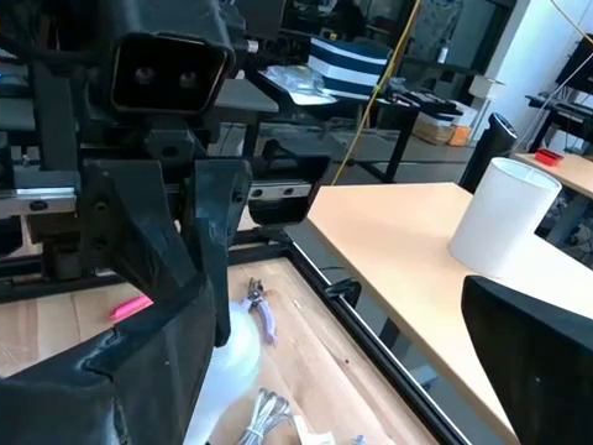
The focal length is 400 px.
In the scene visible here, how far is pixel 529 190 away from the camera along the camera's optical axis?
73.8cm

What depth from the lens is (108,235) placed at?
0.160 metres

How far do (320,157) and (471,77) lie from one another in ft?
13.616

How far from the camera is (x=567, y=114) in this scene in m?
2.416

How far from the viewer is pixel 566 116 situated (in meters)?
2.431

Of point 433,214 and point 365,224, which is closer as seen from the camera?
point 365,224

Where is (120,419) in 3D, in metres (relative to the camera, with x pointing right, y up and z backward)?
(-0.027, -0.030, -0.061)

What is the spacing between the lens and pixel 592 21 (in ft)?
10.530

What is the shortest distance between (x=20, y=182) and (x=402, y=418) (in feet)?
1.549

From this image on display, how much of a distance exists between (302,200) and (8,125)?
64.8 centimetres

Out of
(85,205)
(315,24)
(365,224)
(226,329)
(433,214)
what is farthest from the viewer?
(315,24)

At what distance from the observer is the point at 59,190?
0.164 metres

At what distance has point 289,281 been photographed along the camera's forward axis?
63.7cm

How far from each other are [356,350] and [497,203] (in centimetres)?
43.9

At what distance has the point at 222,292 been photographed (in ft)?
0.443

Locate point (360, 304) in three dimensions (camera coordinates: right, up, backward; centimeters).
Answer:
(11.4, -14.6, -71.4)

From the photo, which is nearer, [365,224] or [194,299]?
[194,299]

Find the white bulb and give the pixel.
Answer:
(231, 346)
